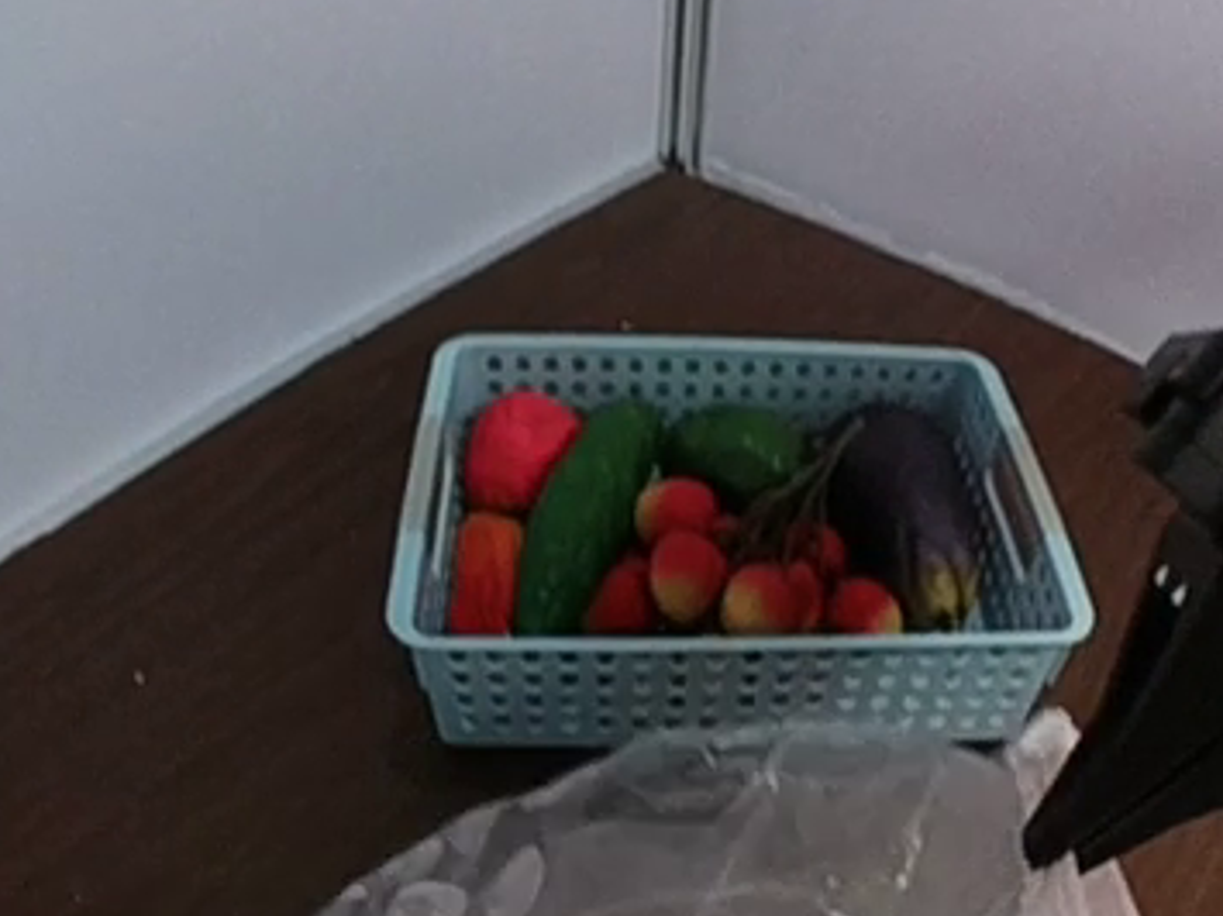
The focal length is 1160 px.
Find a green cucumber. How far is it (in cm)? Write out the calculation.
Position in the image: (583, 514)
Endpoints: (538, 496), (625, 545)
Apparent size = √((625 - 538)² + (545 - 496)²) = 100 px
Real size ≈ 4.5 cm
Depth = focal length × real size / apparent size = 1160 × 4.5 / 100 = 52.2 cm
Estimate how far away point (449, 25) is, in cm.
71.0
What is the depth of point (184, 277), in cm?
64.0
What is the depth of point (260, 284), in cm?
68.9
